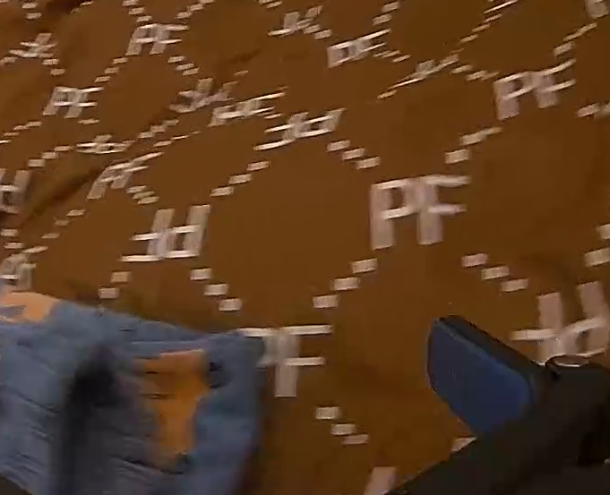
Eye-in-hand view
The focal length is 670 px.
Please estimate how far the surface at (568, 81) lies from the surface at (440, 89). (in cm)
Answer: 6.0 cm.
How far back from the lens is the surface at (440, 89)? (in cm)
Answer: 28.4 cm.
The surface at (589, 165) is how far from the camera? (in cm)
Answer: 21.5 cm.
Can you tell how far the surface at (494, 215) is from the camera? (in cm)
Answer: 23.0 cm.
